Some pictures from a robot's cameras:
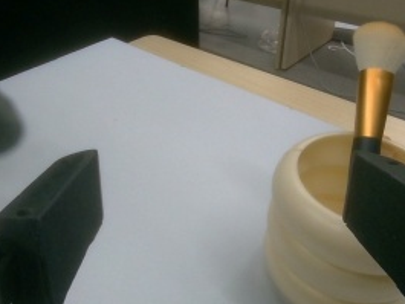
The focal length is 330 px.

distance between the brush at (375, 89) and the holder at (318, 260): 11 cm
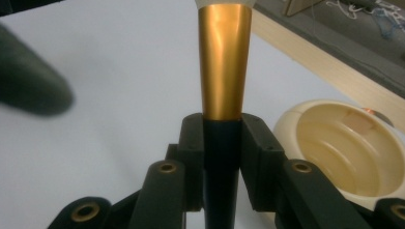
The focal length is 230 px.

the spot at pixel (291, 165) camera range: 7 cm
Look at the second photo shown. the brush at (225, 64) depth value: 8 cm
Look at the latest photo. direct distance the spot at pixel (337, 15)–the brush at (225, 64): 221 cm
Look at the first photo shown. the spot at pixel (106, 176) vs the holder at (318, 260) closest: the holder at (318, 260)
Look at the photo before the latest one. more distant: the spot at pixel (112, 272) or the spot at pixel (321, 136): the spot at pixel (112, 272)
